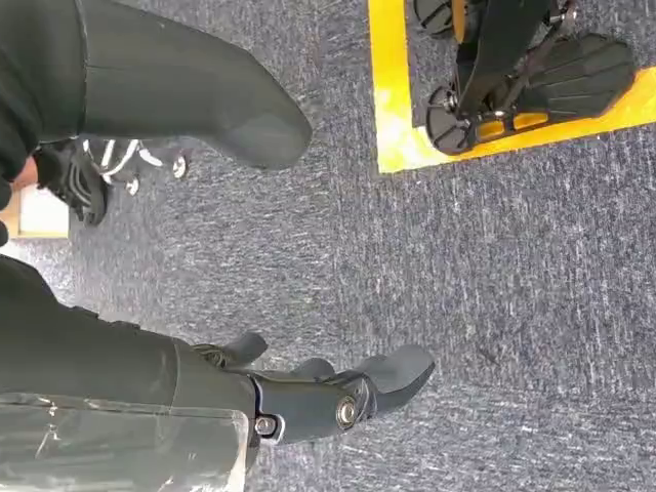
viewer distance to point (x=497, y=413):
58.2 cm
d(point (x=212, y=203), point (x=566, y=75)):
66.3 cm
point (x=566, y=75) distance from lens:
52.1 cm
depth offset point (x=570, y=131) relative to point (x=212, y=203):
-38.3 cm
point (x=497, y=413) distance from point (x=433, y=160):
35.3 cm
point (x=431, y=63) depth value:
64.6 cm
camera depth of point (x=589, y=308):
52.5 cm
